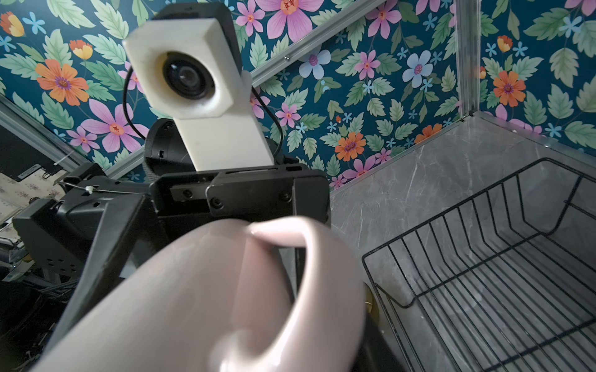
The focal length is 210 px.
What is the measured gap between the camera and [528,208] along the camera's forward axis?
395 millimetres

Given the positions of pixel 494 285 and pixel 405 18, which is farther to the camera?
pixel 405 18

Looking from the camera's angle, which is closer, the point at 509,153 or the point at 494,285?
the point at 494,285

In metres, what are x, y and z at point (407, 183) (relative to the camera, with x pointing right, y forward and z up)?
(0.271, 0.568, -0.006)

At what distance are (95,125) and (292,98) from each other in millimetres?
510

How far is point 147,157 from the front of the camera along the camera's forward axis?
20.1 cm

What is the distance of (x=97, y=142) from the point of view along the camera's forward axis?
55.4 cm

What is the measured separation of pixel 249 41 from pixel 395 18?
1.148 ft

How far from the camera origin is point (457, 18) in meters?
0.508

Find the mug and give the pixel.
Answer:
[210,290]

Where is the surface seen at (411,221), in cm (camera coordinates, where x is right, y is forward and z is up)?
(24.4, 49.3, -8.9)

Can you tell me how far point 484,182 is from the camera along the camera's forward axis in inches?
18.54

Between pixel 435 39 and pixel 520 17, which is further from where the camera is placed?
pixel 435 39

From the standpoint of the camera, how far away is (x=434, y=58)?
0.560m

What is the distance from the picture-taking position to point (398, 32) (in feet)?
1.691

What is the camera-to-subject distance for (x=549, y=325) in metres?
0.291

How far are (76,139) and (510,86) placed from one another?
109.6 centimetres

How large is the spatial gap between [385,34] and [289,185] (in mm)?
563
